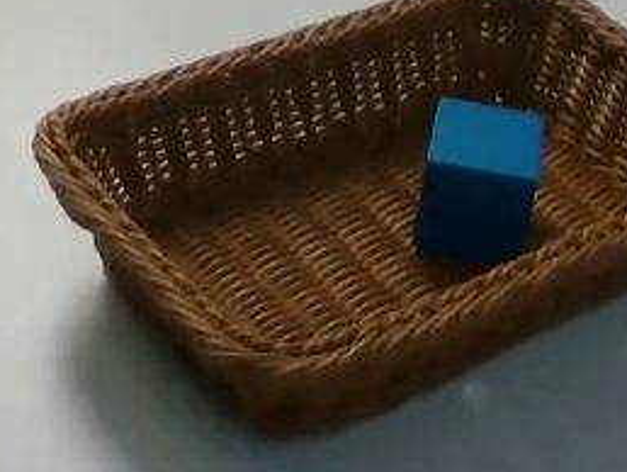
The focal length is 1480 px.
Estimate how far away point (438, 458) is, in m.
0.597
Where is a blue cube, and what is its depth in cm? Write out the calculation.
Position in the image: (487, 149)
Edges: (467, 260), (493, 107)
Apparent size = √((493 - 467)² + (260 - 107)²) = 155 px
Actual size ≈ 7.0 cm
Depth = focal length × actual size / apparent size = 1480 × 7.0 / 155 = 66.8 cm
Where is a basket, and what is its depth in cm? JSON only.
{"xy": [244, 183], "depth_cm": 69.7}
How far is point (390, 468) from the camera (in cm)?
59.0
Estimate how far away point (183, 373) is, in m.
0.618
